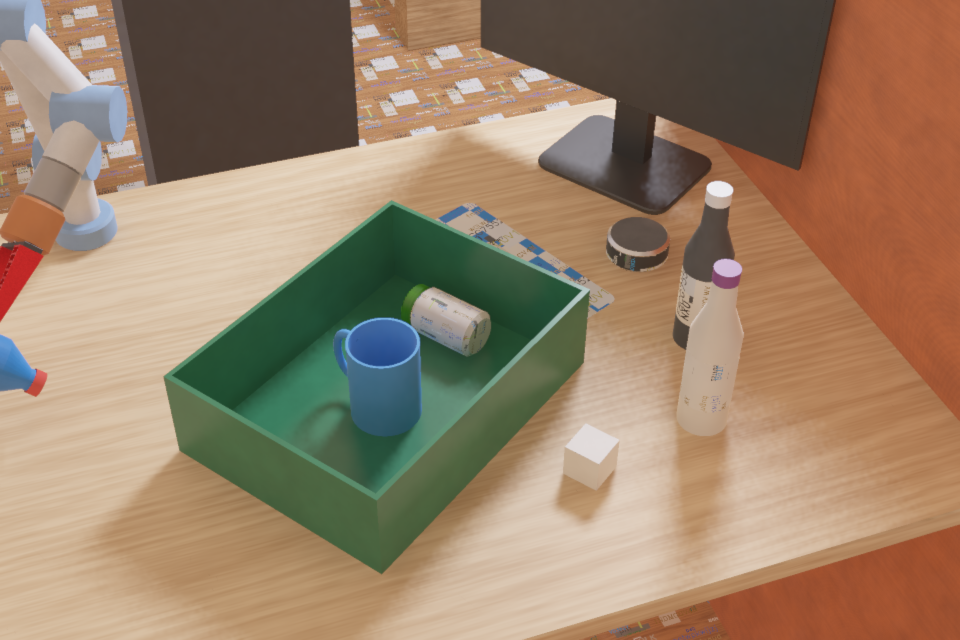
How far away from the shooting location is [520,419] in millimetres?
1515

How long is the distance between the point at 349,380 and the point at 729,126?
0.66 m

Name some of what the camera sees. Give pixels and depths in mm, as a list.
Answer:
- bottle (712, 356): 1437 mm

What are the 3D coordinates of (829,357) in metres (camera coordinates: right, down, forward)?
(0.438, 0.047, 1.623)

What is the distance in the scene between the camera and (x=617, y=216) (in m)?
1.84

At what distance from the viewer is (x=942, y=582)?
1654mm

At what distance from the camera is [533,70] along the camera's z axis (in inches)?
150.94

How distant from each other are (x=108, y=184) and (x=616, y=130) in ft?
6.21

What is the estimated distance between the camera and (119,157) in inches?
137.18

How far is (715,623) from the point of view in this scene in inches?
93.96

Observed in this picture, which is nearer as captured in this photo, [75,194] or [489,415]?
[489,415]

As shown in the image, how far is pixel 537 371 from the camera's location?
59.03 inches

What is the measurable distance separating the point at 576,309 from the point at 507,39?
0.58 metres

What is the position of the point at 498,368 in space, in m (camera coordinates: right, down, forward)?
(0.023, 0.060, 1.599)

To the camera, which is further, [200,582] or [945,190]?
[945,190]

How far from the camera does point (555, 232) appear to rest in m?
1.81

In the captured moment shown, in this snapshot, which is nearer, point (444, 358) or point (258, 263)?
point (444, 358)

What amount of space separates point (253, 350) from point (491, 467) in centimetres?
31.4
